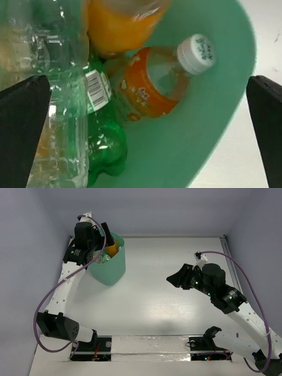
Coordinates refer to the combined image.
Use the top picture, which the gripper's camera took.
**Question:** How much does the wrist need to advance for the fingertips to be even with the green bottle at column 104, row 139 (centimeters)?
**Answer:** About 3 cm, forward only.

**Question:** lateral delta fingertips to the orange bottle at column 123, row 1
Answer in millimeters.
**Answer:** Around 21 mm to the left.

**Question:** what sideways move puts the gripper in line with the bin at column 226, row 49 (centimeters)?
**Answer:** 6 cm to the right to line up with the bin at column 226, row 49.

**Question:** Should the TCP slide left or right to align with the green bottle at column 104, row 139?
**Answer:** Hmm, left.

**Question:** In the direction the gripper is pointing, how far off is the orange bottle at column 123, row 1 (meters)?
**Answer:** Still 0.10 m.

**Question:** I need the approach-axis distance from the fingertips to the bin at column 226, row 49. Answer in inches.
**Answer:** 3 in along the approach axis.

